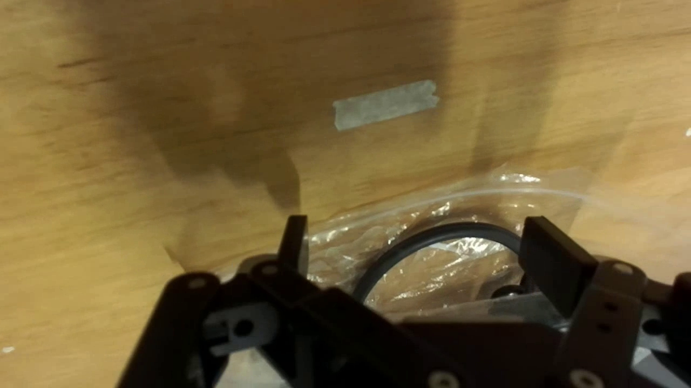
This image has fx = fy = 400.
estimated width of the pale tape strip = 0.5in
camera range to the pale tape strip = 5.8in
